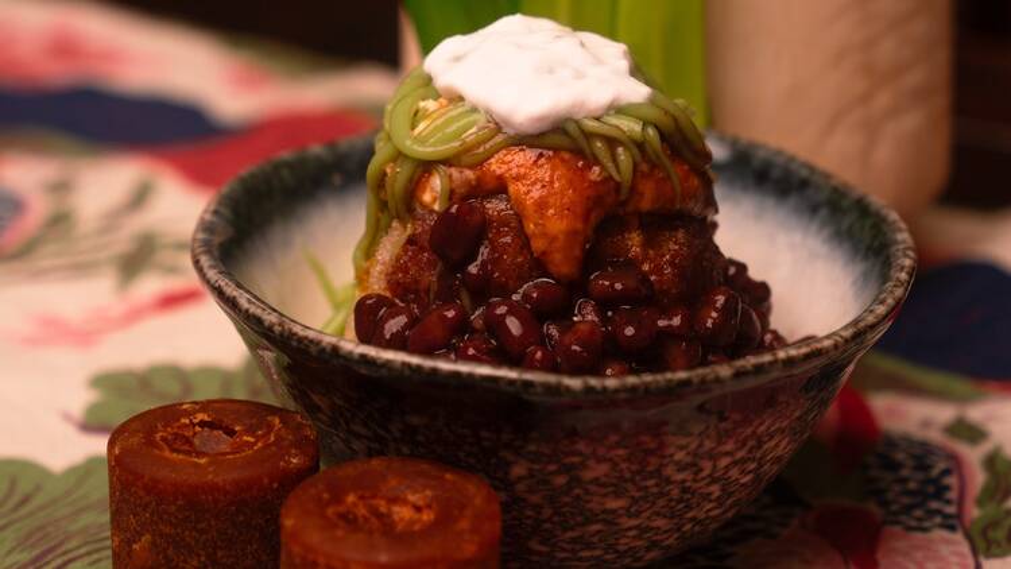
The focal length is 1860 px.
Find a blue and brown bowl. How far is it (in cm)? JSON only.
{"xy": [554, 421], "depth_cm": 38.7}
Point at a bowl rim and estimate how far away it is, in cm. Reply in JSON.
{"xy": [558, 383], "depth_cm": 37.8}
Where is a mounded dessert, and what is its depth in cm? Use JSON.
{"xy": [546, 213], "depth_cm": 42.4}
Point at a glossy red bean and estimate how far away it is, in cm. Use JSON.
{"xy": [619, 286], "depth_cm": 42.0}
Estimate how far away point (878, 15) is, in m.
0.58
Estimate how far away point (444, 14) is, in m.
0.54
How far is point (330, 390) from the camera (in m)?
0.41
